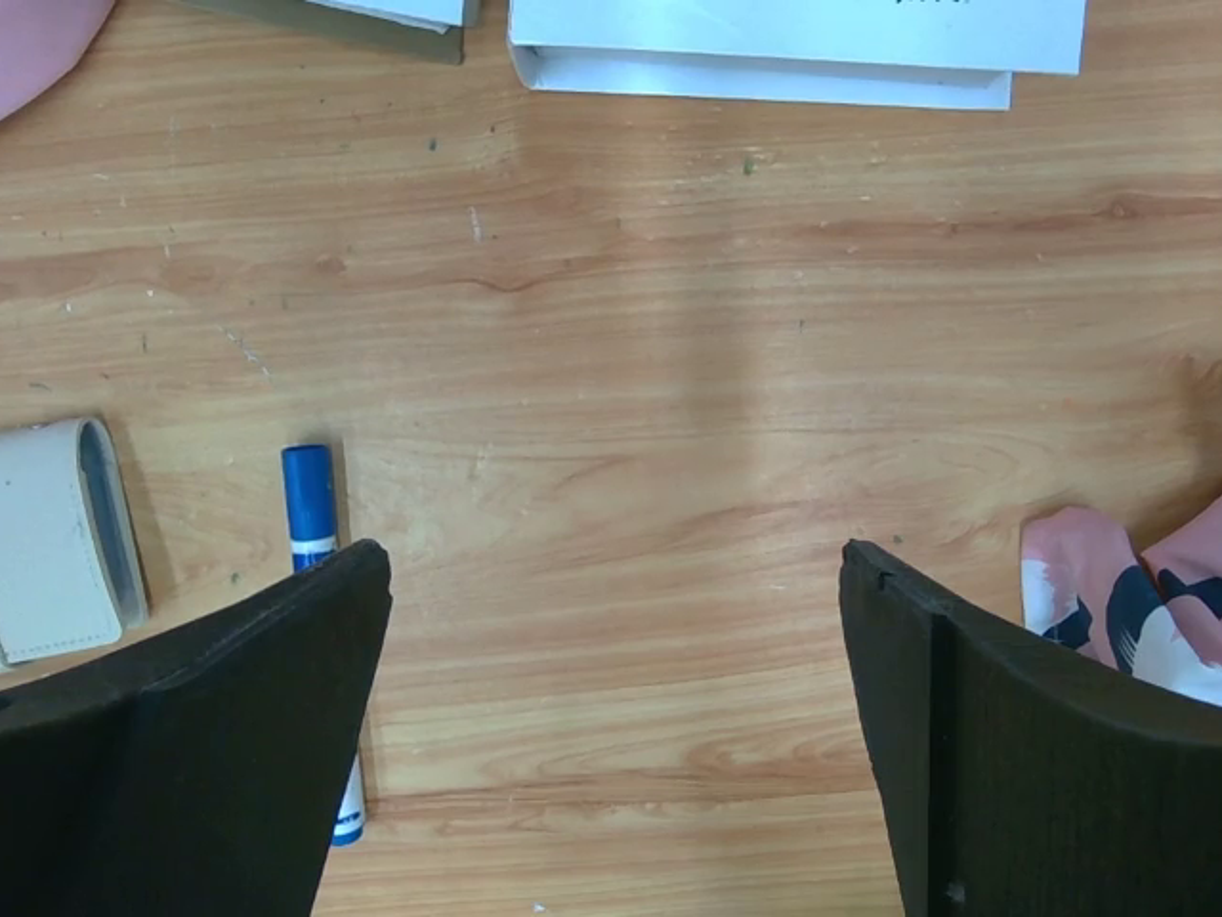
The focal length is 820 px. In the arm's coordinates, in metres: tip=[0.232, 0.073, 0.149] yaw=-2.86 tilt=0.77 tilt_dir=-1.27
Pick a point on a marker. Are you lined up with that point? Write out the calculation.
Marker: pixel (306, 459)
Where the gripper would land if it went straight down: (639, 471)
Error right in the picture ≈ -0.111 m
Error up in the picture ≈ 0.005 m
Picture right, in the arm's axes = (cos(yaw), sin(yaw)) = (cos(-2.86), sin(-2.86)) = (-0.961, -0.278)
Picture up, in the arm's axes = (-sin(yaw), cos(yaw)) = (0.278, -0.961)
Move = error right × picture right + error up × picture up = -0.111 × (-0.961, -0.278) + 0.005 × (0.278, -0.961) = (0.108, 0.026) m
Target = tip + move = (0.232, 0.073) + (0.108, 0.026) = (0.340, 0.099) m
Length of the move = √(0.108² + 0.026²) = 0.111 m
Lined up (within 0.02 m)? 0.111 ≥ 0.02, so no
